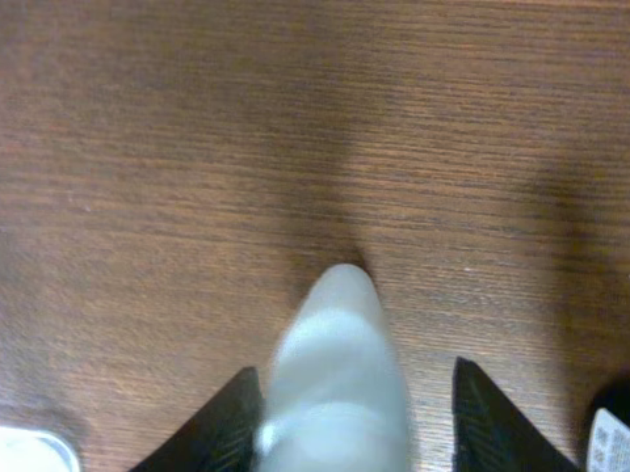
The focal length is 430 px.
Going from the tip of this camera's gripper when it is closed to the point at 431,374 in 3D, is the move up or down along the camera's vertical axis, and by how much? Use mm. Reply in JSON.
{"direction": "down", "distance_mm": 23}

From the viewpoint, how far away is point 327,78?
17.5 cm

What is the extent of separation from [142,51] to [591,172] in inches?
7.58

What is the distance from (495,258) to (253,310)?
103 millimetres

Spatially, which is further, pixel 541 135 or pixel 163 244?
pixel 163 244

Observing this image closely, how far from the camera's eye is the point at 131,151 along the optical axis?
18.6 cm

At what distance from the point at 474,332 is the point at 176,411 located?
0.133m

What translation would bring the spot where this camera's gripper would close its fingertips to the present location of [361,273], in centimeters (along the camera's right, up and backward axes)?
(1.4, 1.9, -8.0)

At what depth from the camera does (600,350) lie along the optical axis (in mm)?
167

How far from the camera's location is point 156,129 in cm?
18.5

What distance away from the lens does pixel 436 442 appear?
0.177m

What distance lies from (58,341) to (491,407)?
0.628 feet

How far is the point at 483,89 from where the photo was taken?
0.167 metres

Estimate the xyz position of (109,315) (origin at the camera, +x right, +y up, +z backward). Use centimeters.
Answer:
(-9.0, -3.5, -19.2)

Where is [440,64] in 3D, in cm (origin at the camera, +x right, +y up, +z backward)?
(5.1, 6.9, -16.9)

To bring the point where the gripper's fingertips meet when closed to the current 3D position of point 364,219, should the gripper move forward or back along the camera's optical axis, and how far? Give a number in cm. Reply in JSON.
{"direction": "forward", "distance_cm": 8.1}

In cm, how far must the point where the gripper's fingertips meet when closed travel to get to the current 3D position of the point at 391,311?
8.6

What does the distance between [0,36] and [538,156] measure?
9.23 inches

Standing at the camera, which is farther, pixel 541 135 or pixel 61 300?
pixel 61 300

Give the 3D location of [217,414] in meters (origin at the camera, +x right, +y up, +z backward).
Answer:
(-0.016, -0.030, -0.072)

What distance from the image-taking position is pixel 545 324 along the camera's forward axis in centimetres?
16.9

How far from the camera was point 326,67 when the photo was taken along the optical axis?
0.573 ft

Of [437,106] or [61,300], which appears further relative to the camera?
[61,300]

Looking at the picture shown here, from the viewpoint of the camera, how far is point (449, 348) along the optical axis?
0.174 meters

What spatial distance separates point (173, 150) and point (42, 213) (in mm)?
66
